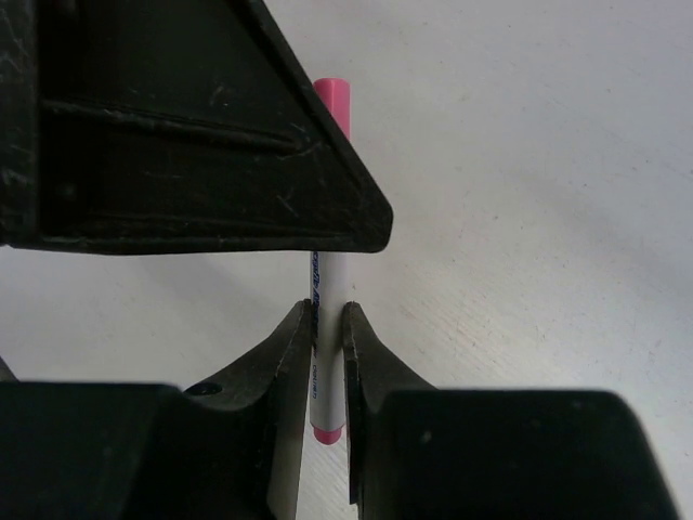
**I want to know the distance between the gripper fingertips and the pink-capped marker located at <328, 276>.**
18 millimeters.

